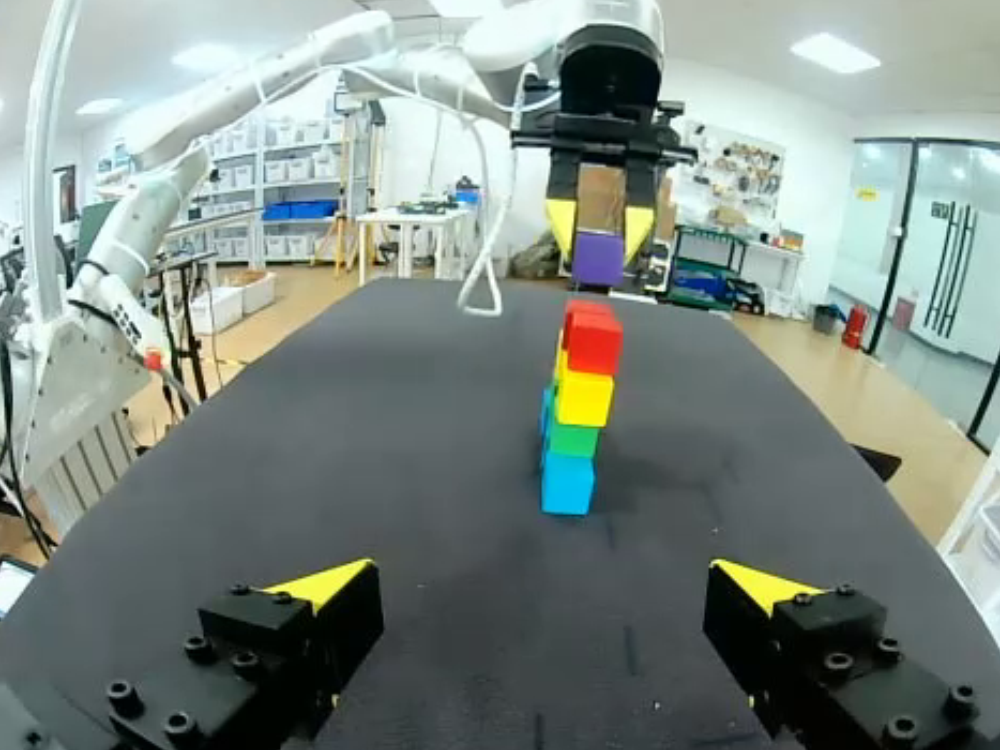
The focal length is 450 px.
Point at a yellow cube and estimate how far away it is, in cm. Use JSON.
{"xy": [581, 393], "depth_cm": 27.7}
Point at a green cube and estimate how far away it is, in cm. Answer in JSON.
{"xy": [568, 440], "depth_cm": 28.8}
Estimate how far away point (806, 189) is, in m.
4.062
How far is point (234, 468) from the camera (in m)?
0.276
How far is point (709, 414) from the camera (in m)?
0.451
